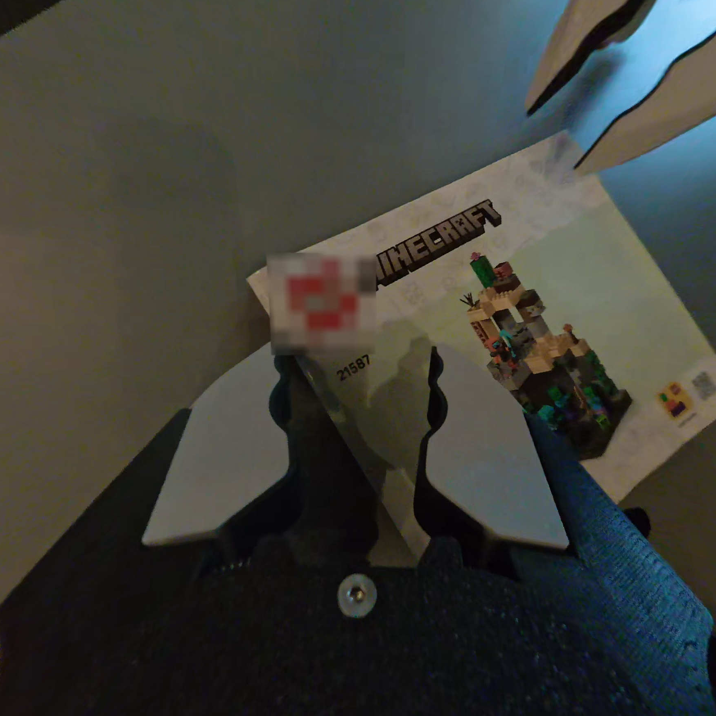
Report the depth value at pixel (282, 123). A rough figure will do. It's 17 centimeters away.
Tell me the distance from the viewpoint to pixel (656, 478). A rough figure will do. Somewhere near 17 centimeters.
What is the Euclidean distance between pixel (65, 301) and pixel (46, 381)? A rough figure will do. My estimate is 3 centimeters.
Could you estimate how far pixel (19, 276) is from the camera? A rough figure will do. Looks like 13 centimeters.
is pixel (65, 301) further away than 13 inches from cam no
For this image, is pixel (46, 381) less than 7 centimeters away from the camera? no
